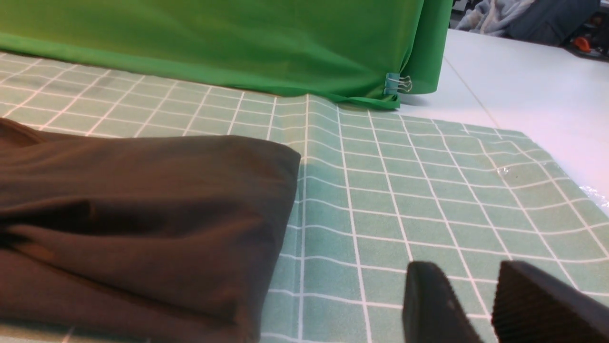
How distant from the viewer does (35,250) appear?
0.279m

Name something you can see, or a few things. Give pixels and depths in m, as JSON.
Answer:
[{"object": "clip", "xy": [397, 84], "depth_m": 0.663}]

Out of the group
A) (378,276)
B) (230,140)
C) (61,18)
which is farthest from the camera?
(61,18)

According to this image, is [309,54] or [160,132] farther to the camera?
[309,54]

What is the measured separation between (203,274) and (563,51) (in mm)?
1419

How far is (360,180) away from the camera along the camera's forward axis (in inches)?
18.59

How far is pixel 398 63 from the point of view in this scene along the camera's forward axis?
0.649 m

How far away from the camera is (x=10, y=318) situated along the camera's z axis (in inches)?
10.42

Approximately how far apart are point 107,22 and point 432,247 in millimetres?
538

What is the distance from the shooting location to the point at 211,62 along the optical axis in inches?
25.39

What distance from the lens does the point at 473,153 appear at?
57.9cm

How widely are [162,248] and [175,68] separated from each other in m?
0.431

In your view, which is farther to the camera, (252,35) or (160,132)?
(252,35)

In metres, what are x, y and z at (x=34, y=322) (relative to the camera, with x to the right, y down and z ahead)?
(-0.171, 0.088, 0.265)

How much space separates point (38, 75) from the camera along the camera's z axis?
576 mm

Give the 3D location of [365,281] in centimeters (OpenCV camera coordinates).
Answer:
(4.1, 8.1, 34.1)

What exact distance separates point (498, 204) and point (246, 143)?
11.07 inches

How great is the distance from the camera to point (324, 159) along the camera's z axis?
1.621 feet
